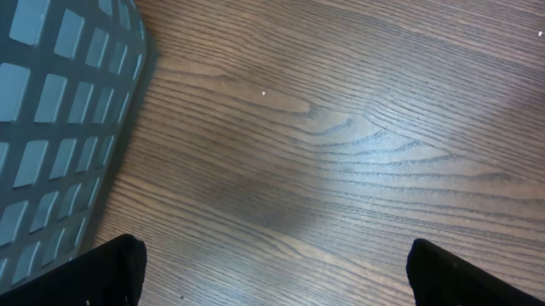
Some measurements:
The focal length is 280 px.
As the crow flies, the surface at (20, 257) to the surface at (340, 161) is 23.7cm.
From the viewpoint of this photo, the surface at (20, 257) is 16.6cm away.
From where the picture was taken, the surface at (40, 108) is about 13.8cm away.
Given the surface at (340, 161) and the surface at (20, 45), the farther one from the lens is the surface at (340, 161).
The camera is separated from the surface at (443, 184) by 24.5cm.
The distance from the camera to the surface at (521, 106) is 23.6cm.
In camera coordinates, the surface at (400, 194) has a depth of 24.9cm.
